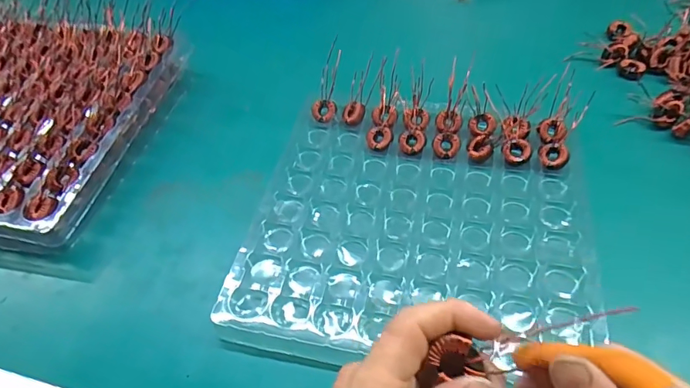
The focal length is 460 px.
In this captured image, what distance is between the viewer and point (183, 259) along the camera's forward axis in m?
0.41

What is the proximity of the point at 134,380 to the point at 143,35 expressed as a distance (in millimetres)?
381

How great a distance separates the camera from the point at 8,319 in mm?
381

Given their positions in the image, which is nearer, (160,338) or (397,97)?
(160,338)

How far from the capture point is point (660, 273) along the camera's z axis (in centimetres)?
37.0

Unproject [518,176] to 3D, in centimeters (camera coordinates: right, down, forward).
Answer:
(16.5, -1.7, 43.4)

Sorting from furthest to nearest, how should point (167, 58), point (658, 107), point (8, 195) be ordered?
1. point (167, 58)
2. point (658, 107)
3. point (8, 195)

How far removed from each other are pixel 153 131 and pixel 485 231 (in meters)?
0.37

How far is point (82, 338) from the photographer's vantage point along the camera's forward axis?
37.2cm

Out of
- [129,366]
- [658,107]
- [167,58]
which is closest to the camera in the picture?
[129,366]

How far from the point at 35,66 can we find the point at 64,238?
0.784ft

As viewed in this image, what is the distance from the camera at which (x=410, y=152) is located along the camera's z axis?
458 mm

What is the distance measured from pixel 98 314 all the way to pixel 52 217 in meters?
0.10

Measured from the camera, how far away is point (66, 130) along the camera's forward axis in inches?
17.68

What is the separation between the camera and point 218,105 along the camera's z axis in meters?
0.55

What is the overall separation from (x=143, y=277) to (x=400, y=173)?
25.3 centimetres

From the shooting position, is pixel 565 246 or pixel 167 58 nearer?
pixel 565 246

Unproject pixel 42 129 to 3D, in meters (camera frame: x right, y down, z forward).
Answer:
(-0.300, -0.064, 0.452)

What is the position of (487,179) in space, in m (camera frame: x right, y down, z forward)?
(0.136, -0.014, 0.435)

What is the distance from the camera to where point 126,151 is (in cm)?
48.1

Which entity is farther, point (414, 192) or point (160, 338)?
point (414, 192)

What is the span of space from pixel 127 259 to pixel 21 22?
1.210 feet

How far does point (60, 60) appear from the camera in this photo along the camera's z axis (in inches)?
20.52
